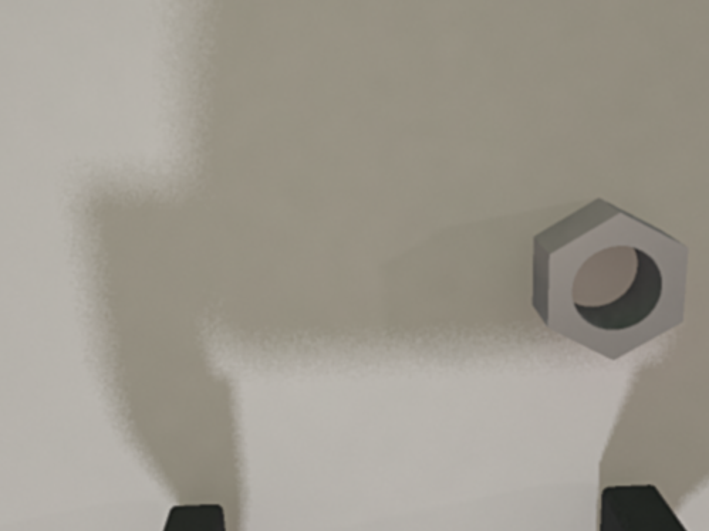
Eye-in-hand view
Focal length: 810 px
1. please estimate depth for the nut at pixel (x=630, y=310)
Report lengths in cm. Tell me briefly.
Depth: 12.3 cm.
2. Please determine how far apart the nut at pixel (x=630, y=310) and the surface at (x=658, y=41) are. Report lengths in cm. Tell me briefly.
About 3.9 cm, straight-line.
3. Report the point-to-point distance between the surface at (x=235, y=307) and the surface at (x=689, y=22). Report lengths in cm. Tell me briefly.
Looks like 7.9 cm.
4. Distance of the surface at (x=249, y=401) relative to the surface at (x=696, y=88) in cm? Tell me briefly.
roughly 8.3 cm
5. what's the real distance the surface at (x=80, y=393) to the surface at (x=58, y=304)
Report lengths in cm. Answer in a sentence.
My estimate is 1.6 cm.
